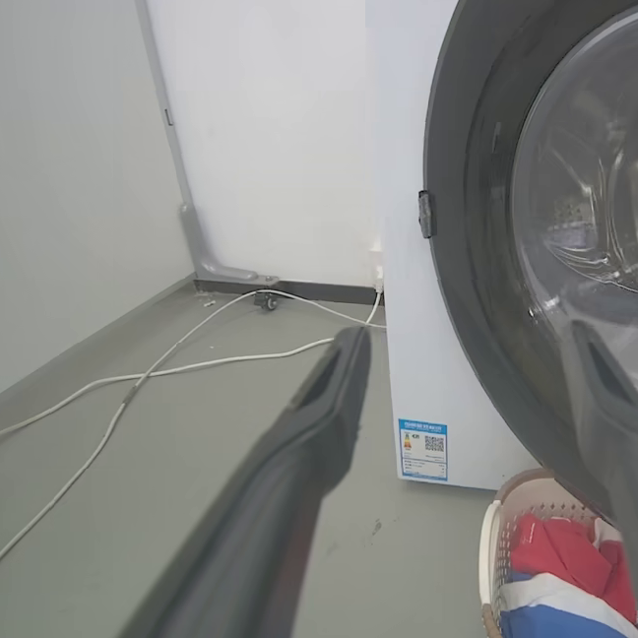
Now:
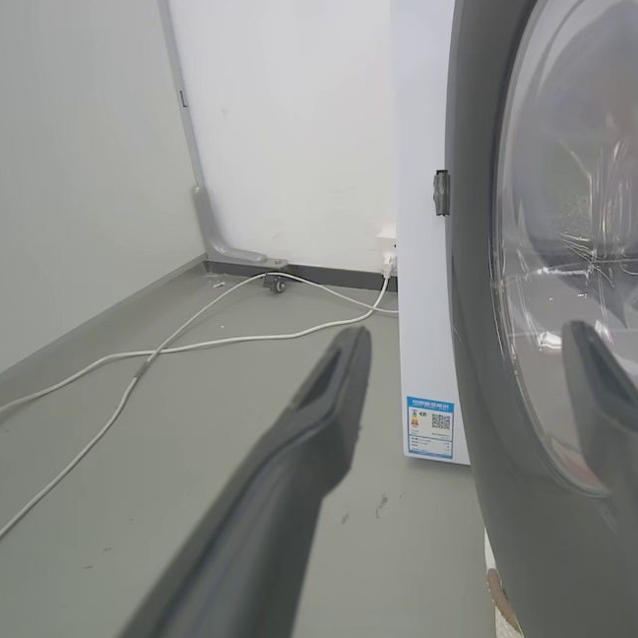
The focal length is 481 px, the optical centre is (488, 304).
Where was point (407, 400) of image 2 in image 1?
[398, 422]
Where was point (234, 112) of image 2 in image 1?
[220, 129]
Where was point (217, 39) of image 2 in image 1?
[200, 56]
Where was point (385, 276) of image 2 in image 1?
[377, 290]
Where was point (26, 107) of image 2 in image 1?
[4, 131]
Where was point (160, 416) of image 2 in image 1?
[149, 442]
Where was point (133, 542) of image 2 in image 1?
[120, 576]
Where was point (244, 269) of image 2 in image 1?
[235, 287]
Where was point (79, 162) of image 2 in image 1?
[61, 185]
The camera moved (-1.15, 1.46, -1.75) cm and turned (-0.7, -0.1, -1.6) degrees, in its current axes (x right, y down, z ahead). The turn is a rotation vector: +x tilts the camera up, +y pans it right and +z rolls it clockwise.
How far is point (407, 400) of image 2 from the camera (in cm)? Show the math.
Same point in image 1: (398, 422)
Lens distortion: small
With the camera's turn undone = (398, 422) rotated by (0.7, 0.1, 1.6) degrees = (396, 413)
Shift in y = 413 - 400 = 13 px
Pixels from centre = 413 - 304 = 109 px
Depth = (focal length * move down - pixels from centre * move ahead) / shift = (481 * 1.46 - 109 * (-1.75)) / 13 = (702.26 - (-190.75)) / 13 = 893.01 / 13 = 68.7 cm
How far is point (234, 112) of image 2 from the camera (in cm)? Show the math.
Same point in image 1: (220, 129)
Lens distortion: small
With the camera's turn undone = (220, 129) rotated by (0.7, 0.1, 1.6) degrees = (225, 115)
Shift in x = 225 - 234 = -9 px, too small to triangulate
Depth by eye: about 109.3 cm
